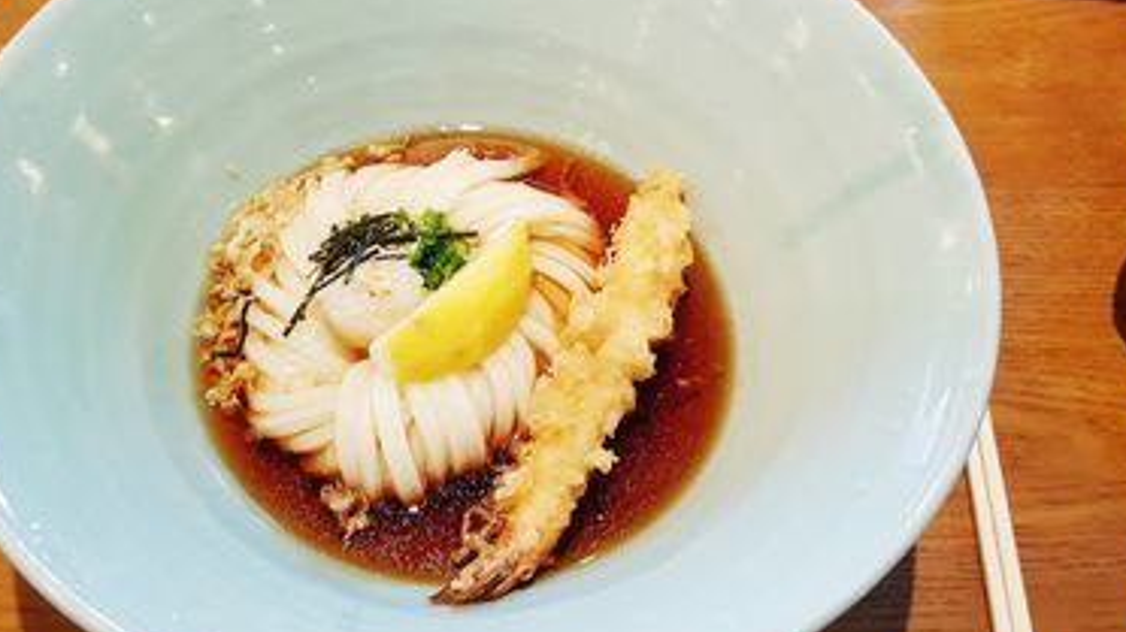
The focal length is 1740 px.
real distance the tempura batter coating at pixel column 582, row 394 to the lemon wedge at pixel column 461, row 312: 4.7 cm.
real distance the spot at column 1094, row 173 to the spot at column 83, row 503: 39.2 cm.
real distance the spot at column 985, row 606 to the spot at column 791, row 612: 12.7 cm.
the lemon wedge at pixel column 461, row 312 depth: 55.0 cm.
